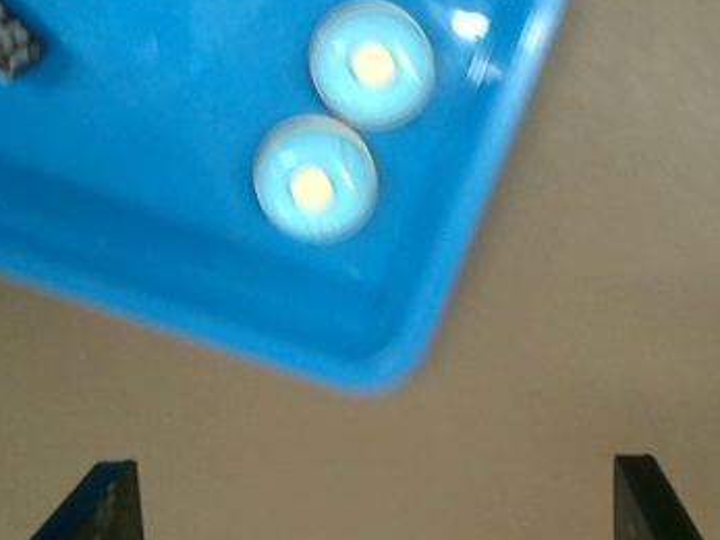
Input: Give the two-axis move, ignoring depth, that centers the gripper on the tray @ (90, 177).
A) left: 17.2cm; up: 2.9cm B) left: 17.2cm; down: 2.9cm C) right: 17.2cm; down: 2.9cm D) right: 17.2cm; up: 2.9cm
Output: A
Input: In the direction the gripper is pointing, how far off is the tray @ (90, 177)?
A) 27.9cm B) 55.1cm
Output: A
